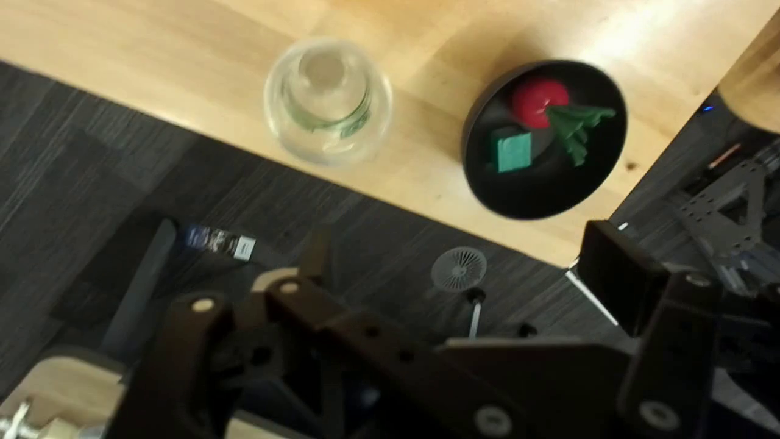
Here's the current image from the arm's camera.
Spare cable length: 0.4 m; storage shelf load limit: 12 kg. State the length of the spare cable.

0.4 m

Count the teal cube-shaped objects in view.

One

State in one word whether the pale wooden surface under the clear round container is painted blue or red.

Neither

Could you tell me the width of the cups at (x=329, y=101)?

4.9 inches

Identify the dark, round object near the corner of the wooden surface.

It is a black bowl.

